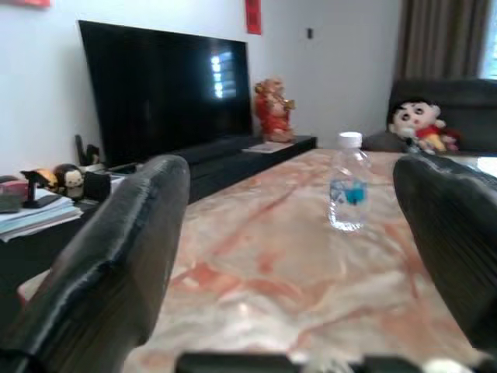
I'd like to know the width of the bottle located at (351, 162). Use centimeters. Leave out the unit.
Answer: 4.9
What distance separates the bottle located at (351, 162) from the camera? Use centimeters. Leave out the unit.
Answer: 42.5
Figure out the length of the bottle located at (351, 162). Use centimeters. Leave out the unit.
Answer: 13.8
